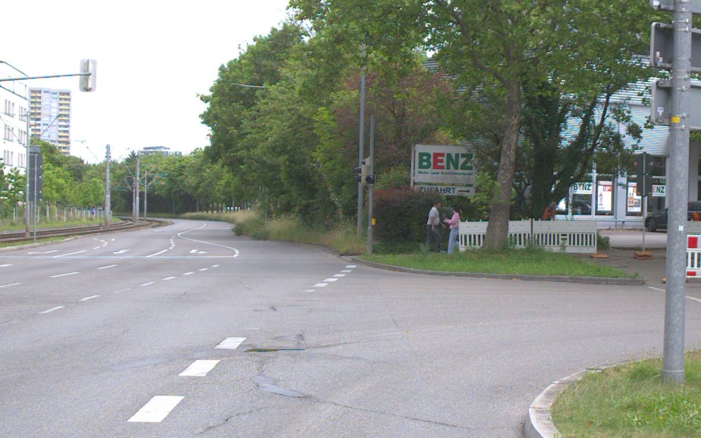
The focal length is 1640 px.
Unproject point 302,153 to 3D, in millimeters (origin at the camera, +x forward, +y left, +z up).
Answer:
(71262, 2069, 2837)

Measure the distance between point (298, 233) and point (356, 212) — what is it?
16.0 m

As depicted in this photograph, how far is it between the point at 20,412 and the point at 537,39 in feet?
106

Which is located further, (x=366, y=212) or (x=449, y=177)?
(x=366, y=212)

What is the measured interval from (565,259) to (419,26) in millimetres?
7775

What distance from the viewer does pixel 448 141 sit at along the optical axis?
193ft

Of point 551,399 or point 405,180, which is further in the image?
point 405,180

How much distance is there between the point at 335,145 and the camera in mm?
59414

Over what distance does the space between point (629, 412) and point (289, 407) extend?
2.77 meters

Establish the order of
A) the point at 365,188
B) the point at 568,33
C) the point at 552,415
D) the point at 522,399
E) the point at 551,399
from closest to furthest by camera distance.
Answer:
the point at 552,415 → the point at 551,399 → the point at 522,399 → the point at 568,33 → the point at 365,188

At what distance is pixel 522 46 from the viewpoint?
4652 centimetres

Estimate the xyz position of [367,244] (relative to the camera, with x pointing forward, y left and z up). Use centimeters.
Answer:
(5329, -54, -82)

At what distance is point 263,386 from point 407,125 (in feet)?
147

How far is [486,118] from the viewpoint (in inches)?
1952

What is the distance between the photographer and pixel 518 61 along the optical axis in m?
50.1

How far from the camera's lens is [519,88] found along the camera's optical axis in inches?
1989

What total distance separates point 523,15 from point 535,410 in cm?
3292

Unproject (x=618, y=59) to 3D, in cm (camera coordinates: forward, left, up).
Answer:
(4230, -691, 409)

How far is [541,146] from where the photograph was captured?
173 ft

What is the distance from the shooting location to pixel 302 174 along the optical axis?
73976 millimetres

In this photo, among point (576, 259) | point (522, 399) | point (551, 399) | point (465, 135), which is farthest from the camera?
point (465, 135)

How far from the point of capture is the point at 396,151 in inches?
2249

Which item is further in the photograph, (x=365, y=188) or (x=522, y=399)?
(x=365, y=188)
